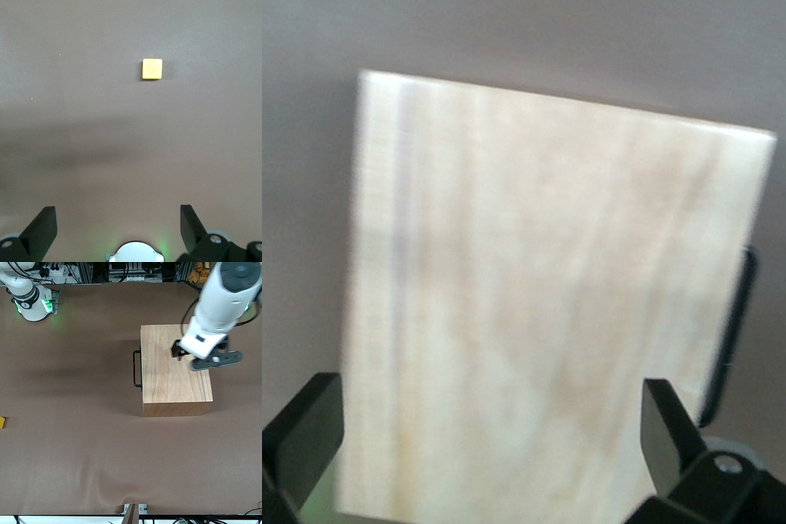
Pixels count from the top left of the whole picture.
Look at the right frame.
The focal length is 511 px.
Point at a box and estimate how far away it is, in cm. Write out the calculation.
Location: (547, 314)
Edge pixels: (347, 290), (719, 343)
Apparent size = √((719 − 347)² + (343 − 290)²) = 376 px
Physical size ≈ 26.1 cm
Distance = focal length × physical size / apparent size = 511 × 26.1 / 376 = 35.5 cm
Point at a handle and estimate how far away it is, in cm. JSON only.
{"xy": [738, 329], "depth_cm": 57.3}
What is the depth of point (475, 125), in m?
0.321
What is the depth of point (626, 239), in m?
0.335
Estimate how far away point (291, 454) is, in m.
0.120
